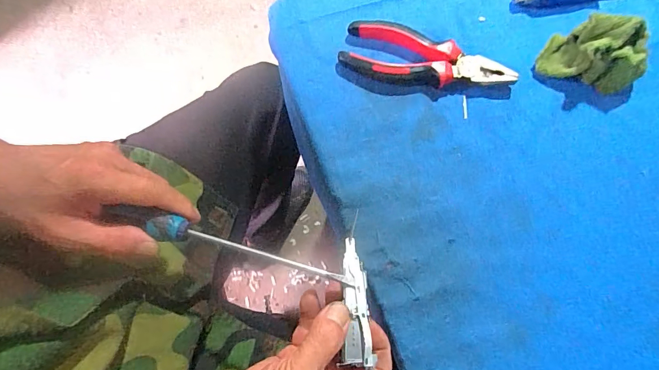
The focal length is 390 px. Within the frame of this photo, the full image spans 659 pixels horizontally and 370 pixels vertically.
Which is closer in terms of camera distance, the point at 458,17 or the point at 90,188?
the point at 90,188

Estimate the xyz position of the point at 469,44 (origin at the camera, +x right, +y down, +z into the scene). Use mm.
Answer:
(138, -138, 383)

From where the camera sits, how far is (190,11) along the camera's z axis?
1121 millimetres

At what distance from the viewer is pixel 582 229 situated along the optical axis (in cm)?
33.5

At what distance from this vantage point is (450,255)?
328 millimetres

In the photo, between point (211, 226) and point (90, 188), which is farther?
point (211, 226)

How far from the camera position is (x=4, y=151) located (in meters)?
0.299

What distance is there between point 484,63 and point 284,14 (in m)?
0.197

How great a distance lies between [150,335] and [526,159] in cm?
36.9

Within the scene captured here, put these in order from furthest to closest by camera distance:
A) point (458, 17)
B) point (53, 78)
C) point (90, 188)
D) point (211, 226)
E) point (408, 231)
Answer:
1. point (53, 78)
2. point (211, 226)
3. point (458, 17)
4. point (408, 231)
5. point (90, 188)

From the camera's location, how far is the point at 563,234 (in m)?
0.333

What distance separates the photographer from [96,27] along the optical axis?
1120 millimetres

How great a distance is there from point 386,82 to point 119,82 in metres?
0.978

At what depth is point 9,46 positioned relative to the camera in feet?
3.538

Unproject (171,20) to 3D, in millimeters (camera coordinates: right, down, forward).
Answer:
(-439, -460, 1111)

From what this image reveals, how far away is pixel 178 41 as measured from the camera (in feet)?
3.610

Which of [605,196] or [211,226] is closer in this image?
[605,196]

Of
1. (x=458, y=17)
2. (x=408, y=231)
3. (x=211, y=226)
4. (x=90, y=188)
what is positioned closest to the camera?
(x=90, y=188)

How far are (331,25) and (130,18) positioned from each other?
97.9cm

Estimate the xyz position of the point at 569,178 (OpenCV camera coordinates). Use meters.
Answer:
(0.215, -0.006, 0.347)

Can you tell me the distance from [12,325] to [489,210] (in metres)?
0.341

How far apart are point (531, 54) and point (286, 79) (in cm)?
23.6

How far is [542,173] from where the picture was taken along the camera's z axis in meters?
0.348
